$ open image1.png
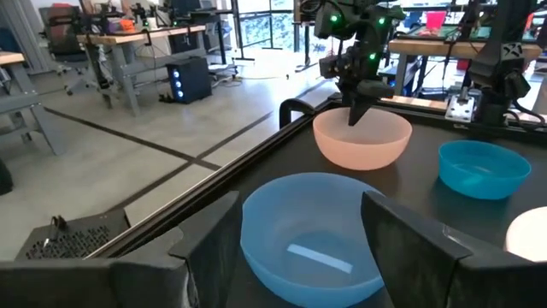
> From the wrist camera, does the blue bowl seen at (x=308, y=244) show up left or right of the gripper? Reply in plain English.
The blue bowl seen at (x=308, y=244) lies to the gripper's right.
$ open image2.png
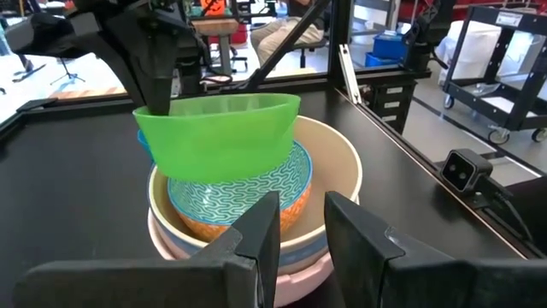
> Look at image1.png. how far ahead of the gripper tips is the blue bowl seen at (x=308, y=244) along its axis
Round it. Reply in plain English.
Along the tool axis, the blue bowl seen at (x=308, y=244) sits beyond the tool tip by 19 centimeters.
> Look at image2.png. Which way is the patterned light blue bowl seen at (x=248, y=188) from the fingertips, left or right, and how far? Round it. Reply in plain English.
For the fingers to line up with the patterned light blue bowl seen at (x=248, y=188), the hand should shift 3 centimeters left.
